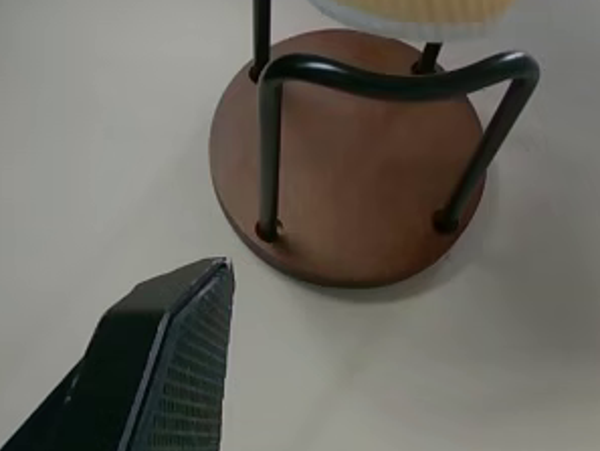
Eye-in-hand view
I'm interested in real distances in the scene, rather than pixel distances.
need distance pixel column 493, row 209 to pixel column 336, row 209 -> 6.1 cm
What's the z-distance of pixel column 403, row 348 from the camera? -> 27.8 cm
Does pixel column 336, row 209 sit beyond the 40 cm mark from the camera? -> no
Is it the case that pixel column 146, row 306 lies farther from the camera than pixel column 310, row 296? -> no
